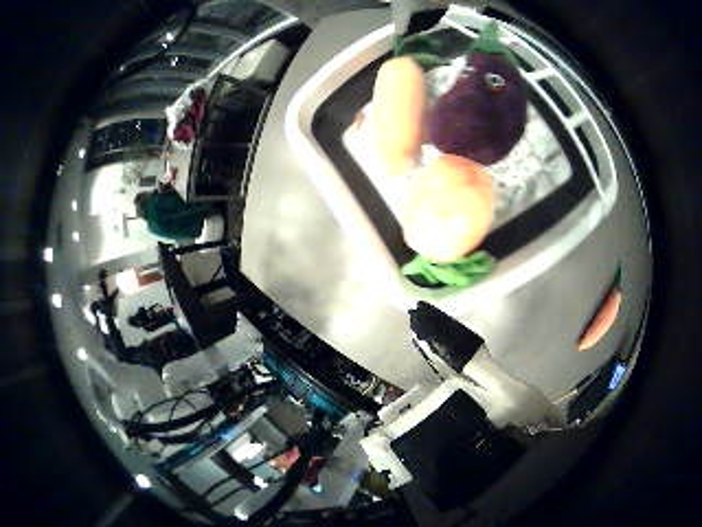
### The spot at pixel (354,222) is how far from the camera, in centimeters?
roughly 16.3 centimeters

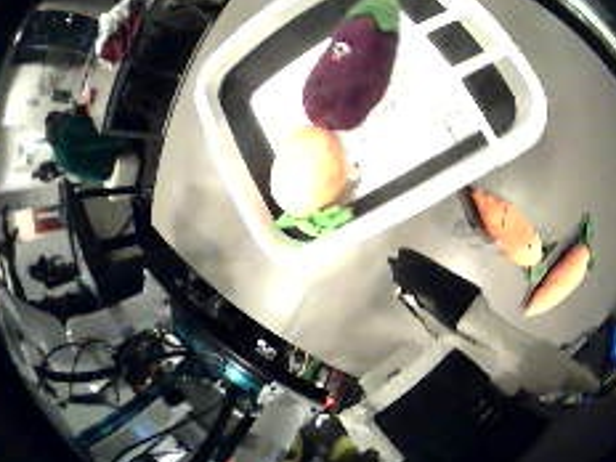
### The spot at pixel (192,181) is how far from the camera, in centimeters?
roughly 44.7 centimeters

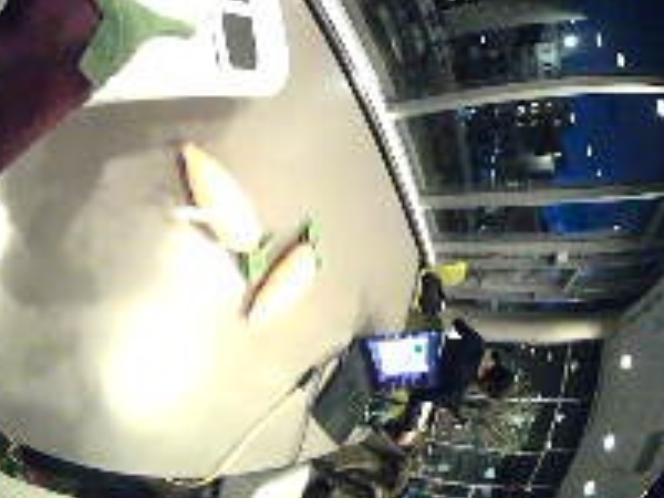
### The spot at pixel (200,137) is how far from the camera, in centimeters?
roughly 28.4 centimeters

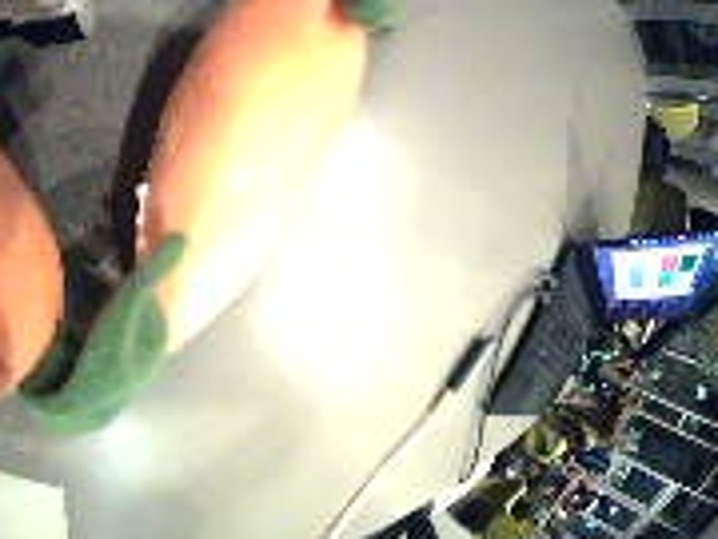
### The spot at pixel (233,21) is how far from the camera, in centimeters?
roughly 7.4 centimeters

